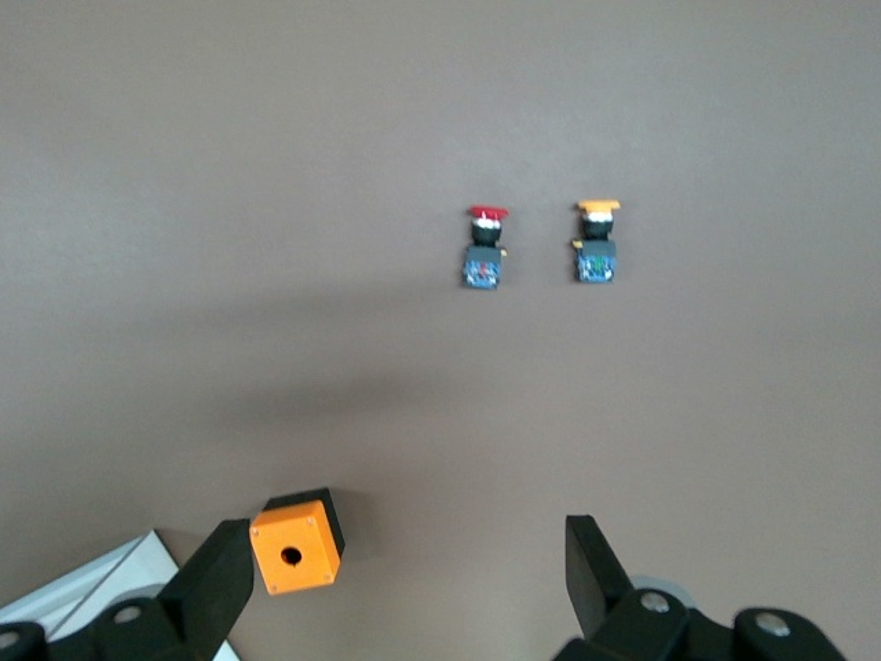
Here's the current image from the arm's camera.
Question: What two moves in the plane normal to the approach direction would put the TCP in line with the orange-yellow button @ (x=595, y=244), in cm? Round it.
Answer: right by 16 centimeters, then up by 10 centimeters

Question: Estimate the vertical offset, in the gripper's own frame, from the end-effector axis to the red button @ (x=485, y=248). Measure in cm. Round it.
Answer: up by 10 centimeters

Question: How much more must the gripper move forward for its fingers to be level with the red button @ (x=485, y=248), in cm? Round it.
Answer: ~36 centimeters

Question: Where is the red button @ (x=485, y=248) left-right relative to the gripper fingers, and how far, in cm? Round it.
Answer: right by 5 centimeters

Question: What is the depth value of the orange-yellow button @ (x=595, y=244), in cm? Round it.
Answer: ~51 centimeters

